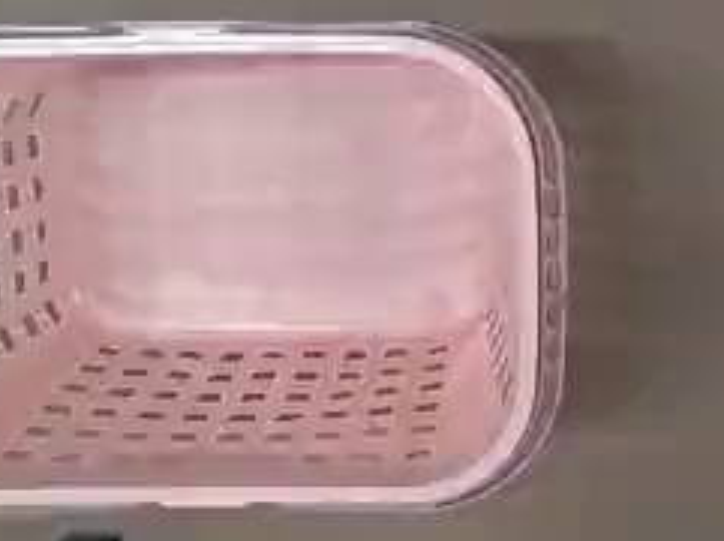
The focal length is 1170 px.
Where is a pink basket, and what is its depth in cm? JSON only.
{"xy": [142, 262], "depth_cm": 63.3}
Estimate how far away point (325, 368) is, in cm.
60.5
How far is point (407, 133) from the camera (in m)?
0.623
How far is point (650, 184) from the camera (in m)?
0.632
